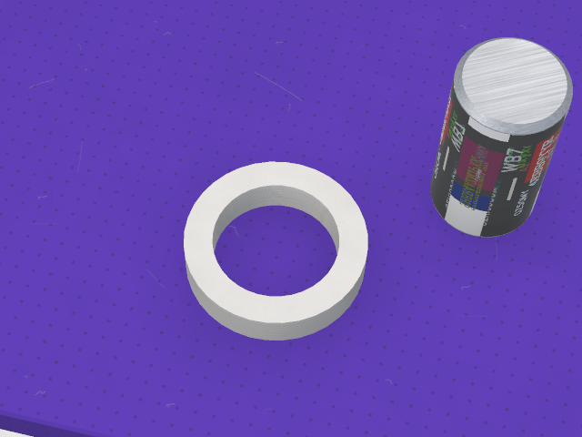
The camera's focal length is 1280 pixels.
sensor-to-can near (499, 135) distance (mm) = 693
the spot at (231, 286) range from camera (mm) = 745
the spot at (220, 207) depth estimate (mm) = 772
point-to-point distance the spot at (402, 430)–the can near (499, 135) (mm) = 177
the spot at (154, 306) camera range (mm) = 765
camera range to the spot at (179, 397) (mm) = 736
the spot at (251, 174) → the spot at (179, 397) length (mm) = 145
